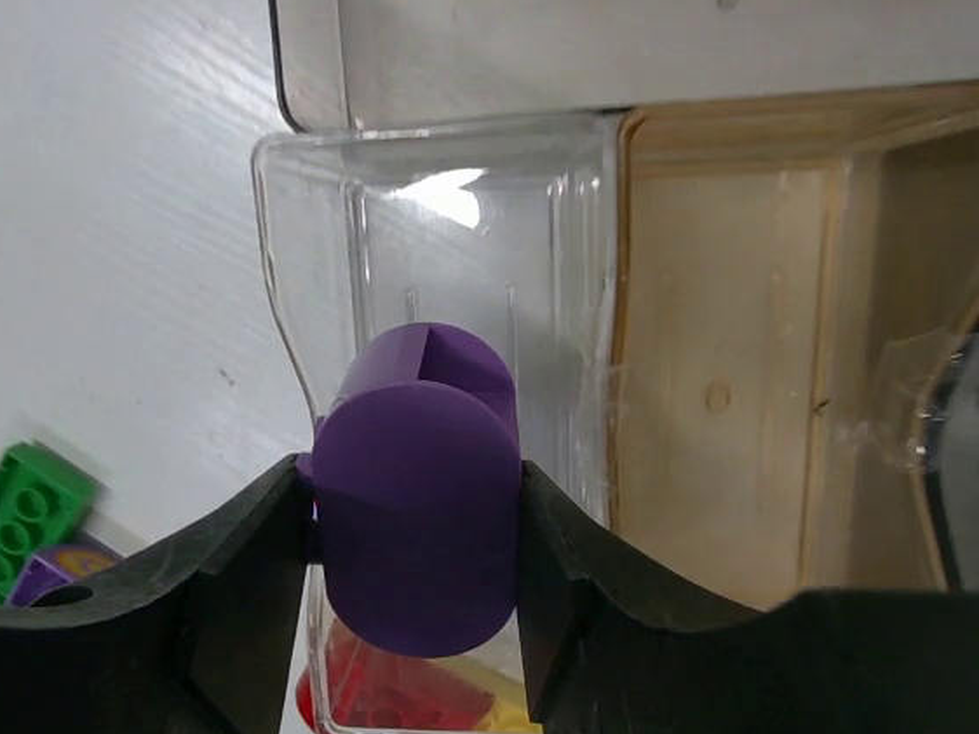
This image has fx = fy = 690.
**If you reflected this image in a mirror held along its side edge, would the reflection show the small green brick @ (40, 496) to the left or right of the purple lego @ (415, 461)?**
right

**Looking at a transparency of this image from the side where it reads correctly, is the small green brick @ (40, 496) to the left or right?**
left

